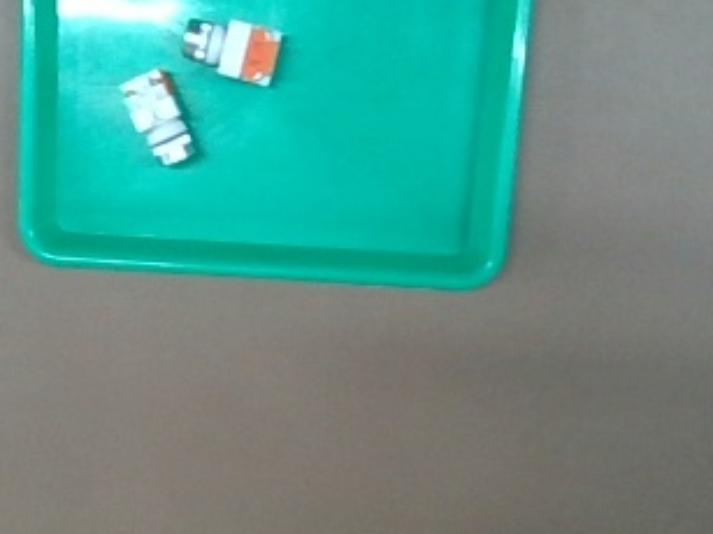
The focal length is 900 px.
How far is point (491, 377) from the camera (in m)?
0.659
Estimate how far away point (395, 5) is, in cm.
61.4
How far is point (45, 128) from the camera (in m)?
0.625
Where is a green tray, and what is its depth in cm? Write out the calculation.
Position in the image: (363, 168)
Edge pixels: (21, 75), (522, 100)
Size in the image = √((522 − 21)² + (100 − 75)²) = 502 px
Real size ≈ 33.7 cm
Depth = focal length × real size / size in the image = 900 × 33.7 / 502 = 60.4 cm
